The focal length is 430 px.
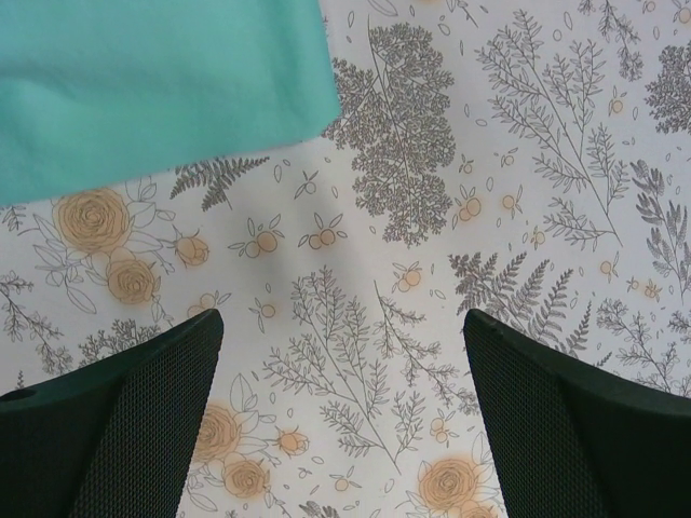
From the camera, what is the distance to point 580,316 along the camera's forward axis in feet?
0.97

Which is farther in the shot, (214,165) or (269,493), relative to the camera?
(269,493)

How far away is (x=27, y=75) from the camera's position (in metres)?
0.20

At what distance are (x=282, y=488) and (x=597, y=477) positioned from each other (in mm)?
254

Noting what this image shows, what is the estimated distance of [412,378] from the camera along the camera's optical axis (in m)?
0.28

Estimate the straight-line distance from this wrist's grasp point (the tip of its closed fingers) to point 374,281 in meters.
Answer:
0.12

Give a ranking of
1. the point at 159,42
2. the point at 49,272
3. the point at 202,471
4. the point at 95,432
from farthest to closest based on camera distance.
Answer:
the point at 202,471 → the point at 49,272 → the point at 159,42 → the point at 95,432

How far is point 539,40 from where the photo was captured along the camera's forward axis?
0.858 feet

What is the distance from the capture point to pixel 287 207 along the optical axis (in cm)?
25.4

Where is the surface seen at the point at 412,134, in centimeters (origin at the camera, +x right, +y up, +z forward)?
(4.1, 7.9, 25.9)

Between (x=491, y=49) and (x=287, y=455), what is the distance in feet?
0.95

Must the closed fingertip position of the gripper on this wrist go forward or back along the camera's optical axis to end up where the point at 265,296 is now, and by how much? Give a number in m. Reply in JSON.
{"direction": "forward", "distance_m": 0.111}

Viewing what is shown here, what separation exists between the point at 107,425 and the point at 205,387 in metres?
0.05

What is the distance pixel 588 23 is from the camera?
264 mm

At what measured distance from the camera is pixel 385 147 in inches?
10.14

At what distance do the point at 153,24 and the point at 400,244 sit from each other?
178 mm

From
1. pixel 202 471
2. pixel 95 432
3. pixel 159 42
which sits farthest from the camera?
pixel 202 471

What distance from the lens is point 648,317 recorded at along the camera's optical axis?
30.3cm

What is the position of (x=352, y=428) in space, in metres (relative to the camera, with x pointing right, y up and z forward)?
(0.004, -0.110, 0.282)

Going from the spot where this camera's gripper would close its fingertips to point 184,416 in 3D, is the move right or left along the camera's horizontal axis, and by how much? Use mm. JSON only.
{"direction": "left", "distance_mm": 43}

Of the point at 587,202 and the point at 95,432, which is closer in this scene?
the point at 95,432

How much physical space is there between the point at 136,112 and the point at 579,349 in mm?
317

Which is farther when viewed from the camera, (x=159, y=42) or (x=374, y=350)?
(x=374, y=350)

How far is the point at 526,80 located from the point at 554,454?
0.25 m

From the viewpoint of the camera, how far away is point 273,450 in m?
0.28

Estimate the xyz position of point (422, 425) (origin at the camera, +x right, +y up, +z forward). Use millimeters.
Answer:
(52, -111, 289)

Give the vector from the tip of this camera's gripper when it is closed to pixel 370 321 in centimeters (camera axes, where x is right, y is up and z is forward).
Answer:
(1.7, -1.8, 12.3)
